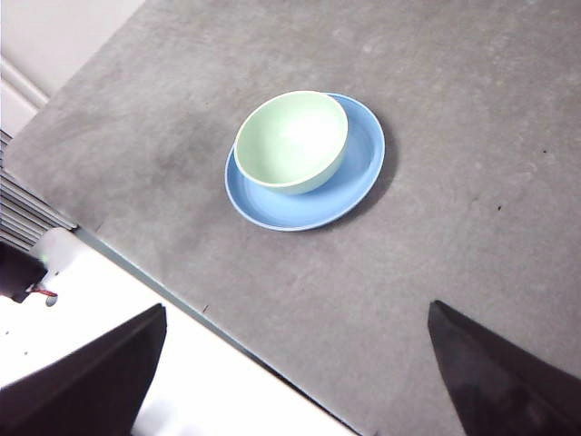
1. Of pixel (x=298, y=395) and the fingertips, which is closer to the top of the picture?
The fingertips are nearer the top of the picture than pixel (x=298, y=395).
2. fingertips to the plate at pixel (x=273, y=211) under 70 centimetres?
yes
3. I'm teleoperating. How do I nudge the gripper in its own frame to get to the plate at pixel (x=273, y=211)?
In gripper coordinates, the offset from the fingertips to the plate at pixel (x=273, y=211) is 2.9 centimetres left, 9.8 centimetres down and 35.1 centimetres forward.
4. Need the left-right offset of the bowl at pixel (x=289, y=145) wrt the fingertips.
1.1 centimetres left to line up with the bowl at pixel (x=289, y=145).
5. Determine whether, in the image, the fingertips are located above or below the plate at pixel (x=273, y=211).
The fingertips appear below the plate at pixel (x=273, y=211) in the image.
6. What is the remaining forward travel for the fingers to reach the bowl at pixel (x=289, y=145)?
Approximately 41.3 centimetres.
